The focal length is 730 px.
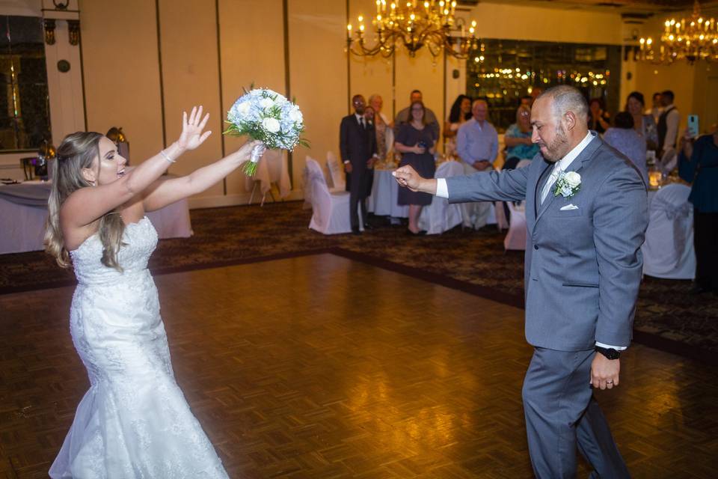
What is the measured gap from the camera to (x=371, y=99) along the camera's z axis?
11.2 meters

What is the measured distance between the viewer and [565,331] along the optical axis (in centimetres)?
254

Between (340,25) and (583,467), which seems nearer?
(583,467)

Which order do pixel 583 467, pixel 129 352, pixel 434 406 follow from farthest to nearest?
1. pixel 434 406
2. pixel 583 467
3. pixel 129 352

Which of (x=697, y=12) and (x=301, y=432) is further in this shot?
(x=697, y=12)

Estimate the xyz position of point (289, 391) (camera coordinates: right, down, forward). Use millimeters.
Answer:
(-406, 884, 4230)

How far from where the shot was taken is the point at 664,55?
11.9m

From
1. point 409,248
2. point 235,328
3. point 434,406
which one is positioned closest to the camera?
point 434,406

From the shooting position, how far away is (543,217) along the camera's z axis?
256 centimetres

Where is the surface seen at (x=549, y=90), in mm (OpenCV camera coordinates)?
(661, -516, 2529)

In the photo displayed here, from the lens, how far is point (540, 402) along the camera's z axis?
2596mm

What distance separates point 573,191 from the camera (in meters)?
2.45

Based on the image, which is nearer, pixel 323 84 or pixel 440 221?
pixel 440 221

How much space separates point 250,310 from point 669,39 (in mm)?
8351

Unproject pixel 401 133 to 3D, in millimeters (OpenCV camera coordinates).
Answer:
(523, -1309, 9008)

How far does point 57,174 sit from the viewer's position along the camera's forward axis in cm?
276

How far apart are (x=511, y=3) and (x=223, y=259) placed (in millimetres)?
9783

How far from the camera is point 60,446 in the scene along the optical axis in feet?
11.7

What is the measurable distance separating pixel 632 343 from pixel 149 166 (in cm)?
371

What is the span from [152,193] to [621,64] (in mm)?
16112

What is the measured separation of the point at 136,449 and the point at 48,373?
218cm

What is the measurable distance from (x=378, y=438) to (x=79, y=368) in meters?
2.14

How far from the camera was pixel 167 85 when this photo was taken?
38.4 ft
